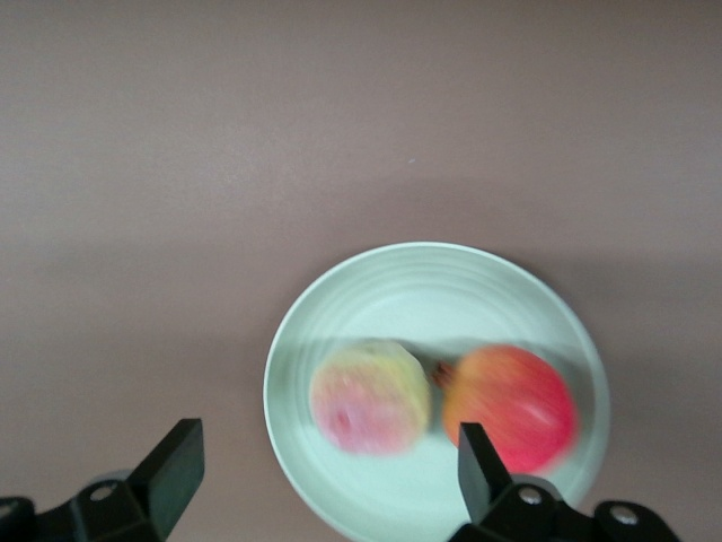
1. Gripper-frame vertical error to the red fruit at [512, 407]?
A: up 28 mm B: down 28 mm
B
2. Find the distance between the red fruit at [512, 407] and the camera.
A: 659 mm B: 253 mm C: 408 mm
B
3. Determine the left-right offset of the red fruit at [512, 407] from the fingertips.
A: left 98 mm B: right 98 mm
B
